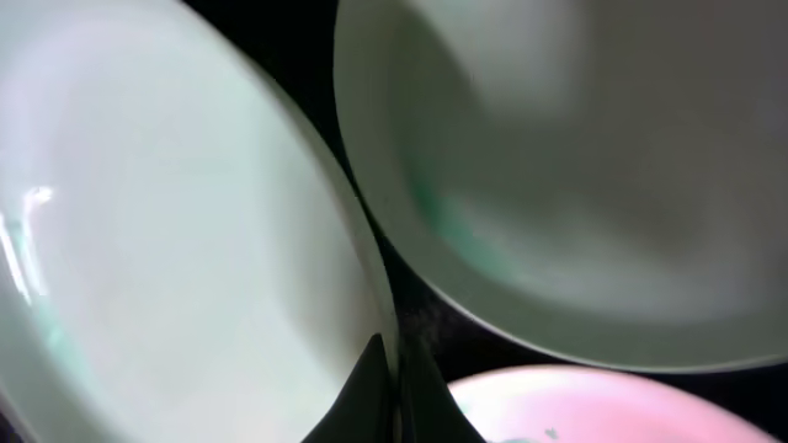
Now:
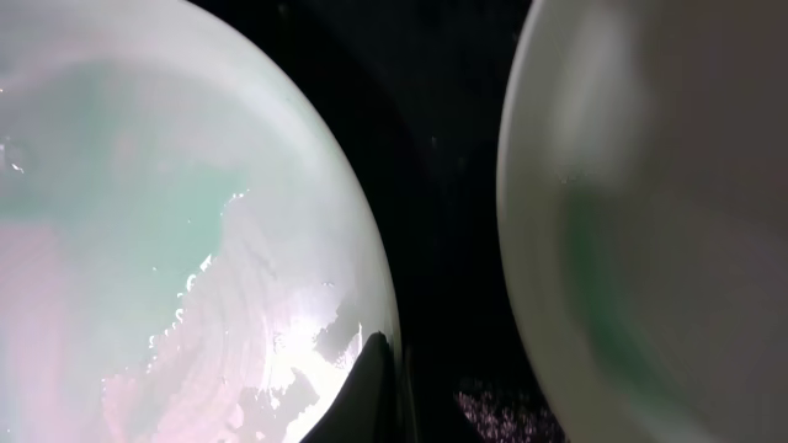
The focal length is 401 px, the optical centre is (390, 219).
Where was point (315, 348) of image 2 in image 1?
[284, 320]
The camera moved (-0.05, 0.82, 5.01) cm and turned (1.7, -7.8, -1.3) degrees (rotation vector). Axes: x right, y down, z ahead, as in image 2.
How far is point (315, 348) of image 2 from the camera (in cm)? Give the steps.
Match in image 1: (284, 320)
Lens distortion: small
Without the rotation = (284, 320) rotated by (-1.7, 7.8, 1.3) degrees = (338, 328)
Disparity in x = 338 - 315 = 23 px
Pixels from centre = 338 - 390 = -52 px
Depth = (focal length * move right - pixels from centre * move ahead) / disparity = (401 * (-0.05) - (-52) * 5.01) / 23 = (-20.05 - (-260.52)) / 23 = 240.47 / 23 = 10.5 cm
